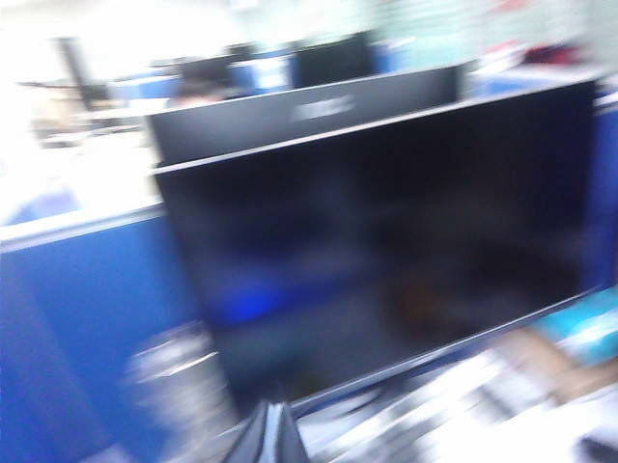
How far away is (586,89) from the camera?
589 mm

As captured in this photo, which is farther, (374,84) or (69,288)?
(374,84)

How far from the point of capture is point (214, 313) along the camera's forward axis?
531 mm

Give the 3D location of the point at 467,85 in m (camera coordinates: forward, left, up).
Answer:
(0.838, -0.287, 0.281)

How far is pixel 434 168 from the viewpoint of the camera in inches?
21.86

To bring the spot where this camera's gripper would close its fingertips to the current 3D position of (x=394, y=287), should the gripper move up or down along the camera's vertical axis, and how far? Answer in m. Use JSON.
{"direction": "down", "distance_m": 0.038}

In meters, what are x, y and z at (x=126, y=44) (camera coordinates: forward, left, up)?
(3.447, 1.495, 1.471)

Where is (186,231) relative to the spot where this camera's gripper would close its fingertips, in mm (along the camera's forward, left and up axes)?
(391, 135, 39)

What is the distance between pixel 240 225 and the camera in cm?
50.2

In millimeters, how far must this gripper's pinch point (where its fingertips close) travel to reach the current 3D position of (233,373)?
505

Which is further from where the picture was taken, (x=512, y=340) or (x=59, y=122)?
(x=59, y=122)

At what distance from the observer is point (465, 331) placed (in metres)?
0.67

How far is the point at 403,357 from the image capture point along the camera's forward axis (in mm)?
651

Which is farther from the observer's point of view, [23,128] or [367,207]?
[23,128]

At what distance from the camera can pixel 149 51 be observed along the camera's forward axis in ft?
11.51

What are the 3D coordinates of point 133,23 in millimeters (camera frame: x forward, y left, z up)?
(3421, 1424, 1626)

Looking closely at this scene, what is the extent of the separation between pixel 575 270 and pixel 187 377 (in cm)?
61.1

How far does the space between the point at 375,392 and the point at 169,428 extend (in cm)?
36.0

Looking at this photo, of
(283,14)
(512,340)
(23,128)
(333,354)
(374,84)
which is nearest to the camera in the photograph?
(333,354)

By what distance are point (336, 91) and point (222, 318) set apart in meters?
0.43

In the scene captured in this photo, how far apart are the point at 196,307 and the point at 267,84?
1859 mm

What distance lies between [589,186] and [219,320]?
1.847 feet

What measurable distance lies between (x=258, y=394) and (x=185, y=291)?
0.603 feet

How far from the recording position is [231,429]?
1.971ft

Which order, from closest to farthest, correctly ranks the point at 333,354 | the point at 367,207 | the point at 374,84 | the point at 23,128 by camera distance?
the point at 367,207
the point at 333,354
the point at 374,84
the point at 23,128

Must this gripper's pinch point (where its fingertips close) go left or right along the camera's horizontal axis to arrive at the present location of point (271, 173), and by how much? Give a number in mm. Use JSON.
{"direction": "left", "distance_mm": 42}

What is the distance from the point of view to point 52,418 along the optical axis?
0.65 meters
